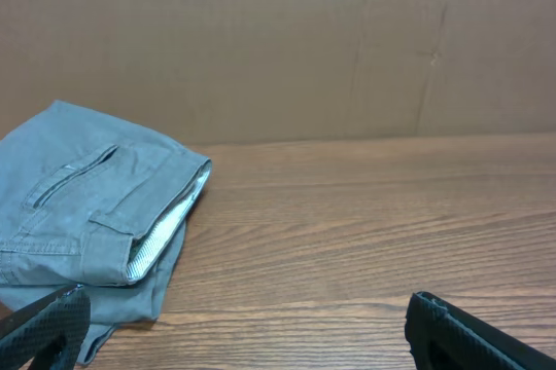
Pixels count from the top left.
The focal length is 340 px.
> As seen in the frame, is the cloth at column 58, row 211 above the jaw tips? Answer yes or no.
yes
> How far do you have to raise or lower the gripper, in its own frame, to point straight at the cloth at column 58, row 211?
0.083 m down
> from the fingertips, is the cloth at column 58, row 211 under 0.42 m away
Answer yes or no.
yes
